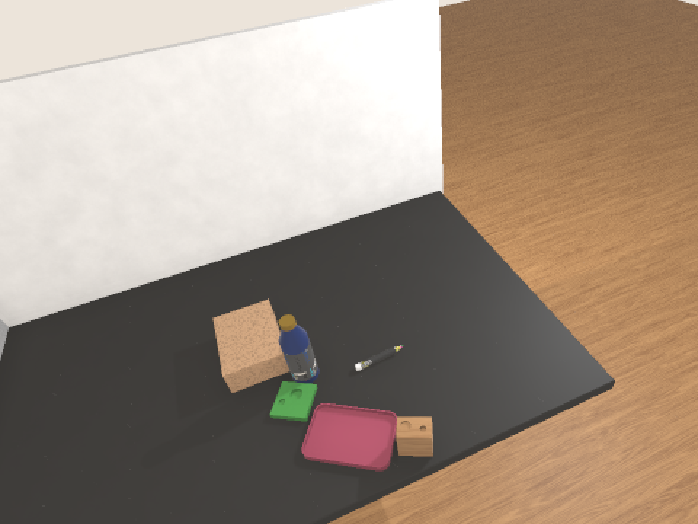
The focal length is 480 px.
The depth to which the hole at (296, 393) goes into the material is 0.01 m.
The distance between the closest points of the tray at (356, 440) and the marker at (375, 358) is 0.08 m.
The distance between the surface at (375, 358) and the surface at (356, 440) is 0.18 m.
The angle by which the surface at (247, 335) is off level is 0 degrees.
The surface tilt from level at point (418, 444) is 89 degrees.
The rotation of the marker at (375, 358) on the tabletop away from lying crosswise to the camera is 23 degrees.
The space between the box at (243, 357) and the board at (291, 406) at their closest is 0.03 m.
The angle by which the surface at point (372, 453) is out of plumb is 90 degrees.
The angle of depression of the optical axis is 41 degrees.
